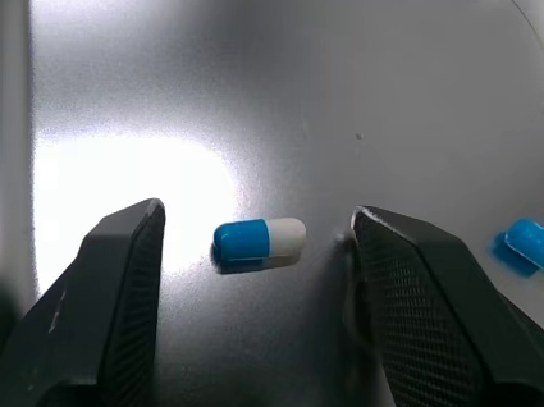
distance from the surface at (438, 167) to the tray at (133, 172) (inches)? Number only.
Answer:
2.7
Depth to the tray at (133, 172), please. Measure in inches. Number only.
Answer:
4.0
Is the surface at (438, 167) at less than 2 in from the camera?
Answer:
no
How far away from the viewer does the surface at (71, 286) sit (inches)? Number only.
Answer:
2.8
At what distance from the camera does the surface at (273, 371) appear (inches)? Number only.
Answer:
3.7
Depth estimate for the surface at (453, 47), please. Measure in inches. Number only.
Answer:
5.3
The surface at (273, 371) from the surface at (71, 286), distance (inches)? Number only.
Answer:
1.6
